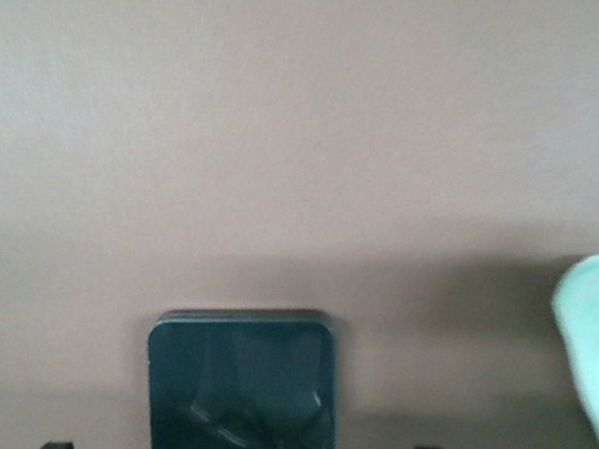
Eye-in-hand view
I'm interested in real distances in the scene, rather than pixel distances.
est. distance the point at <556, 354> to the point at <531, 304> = 2.4 cm
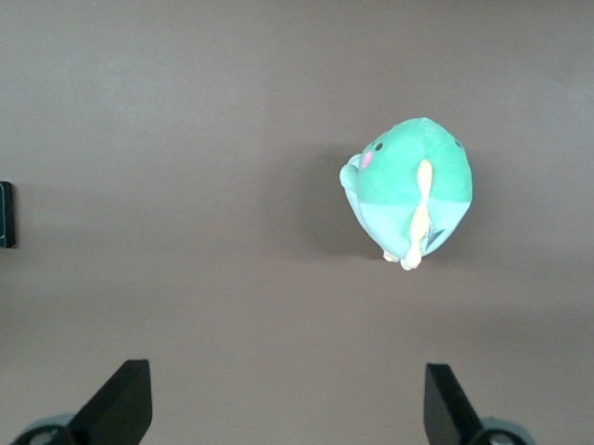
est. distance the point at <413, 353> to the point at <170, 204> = 35.8 cm
